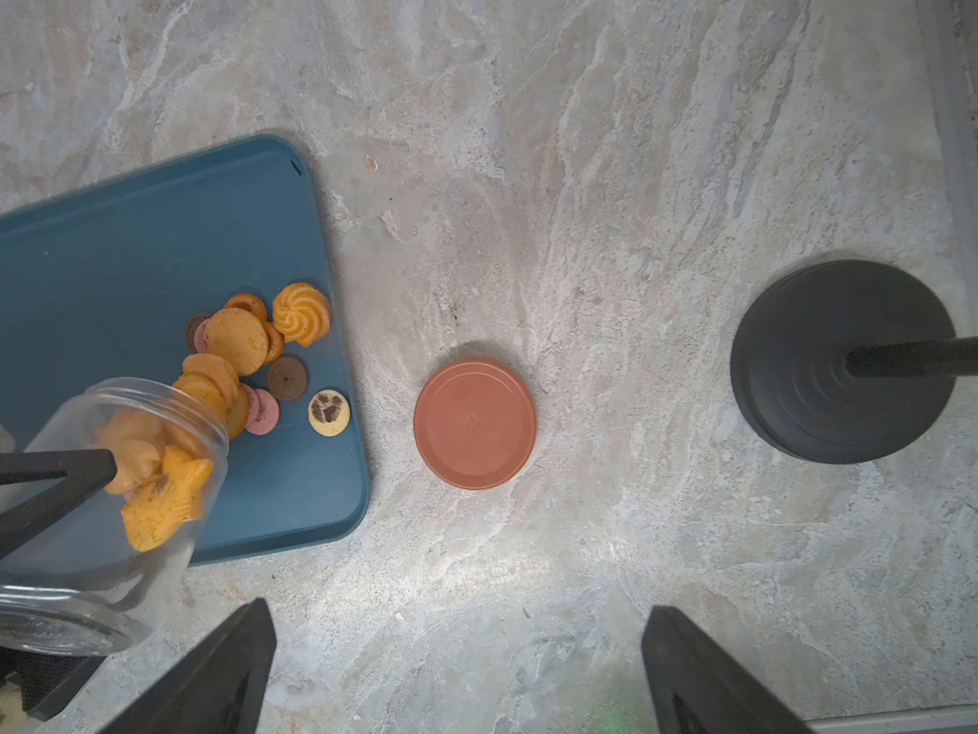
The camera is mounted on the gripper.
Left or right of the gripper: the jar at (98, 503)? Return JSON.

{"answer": "left"}

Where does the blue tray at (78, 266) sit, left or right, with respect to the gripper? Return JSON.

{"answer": "left"}

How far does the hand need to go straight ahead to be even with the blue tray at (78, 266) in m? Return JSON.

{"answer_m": 0.260}

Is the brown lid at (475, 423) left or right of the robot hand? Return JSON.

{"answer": "right"}

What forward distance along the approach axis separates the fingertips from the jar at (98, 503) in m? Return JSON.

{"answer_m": 0.086}

